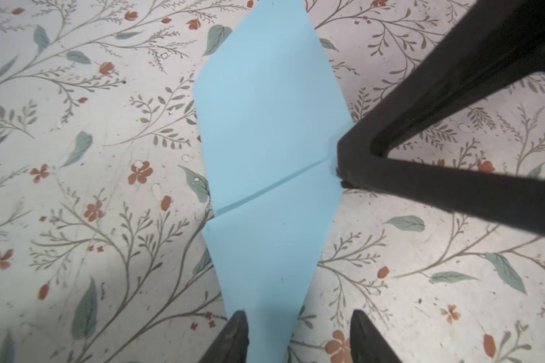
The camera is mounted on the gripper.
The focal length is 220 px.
Figure out the three-component gripper-frame offset to the paper at pixel (x=272, y=110). A rough figure will do.
left: 1 in, up: 3 in and forward: 4 in

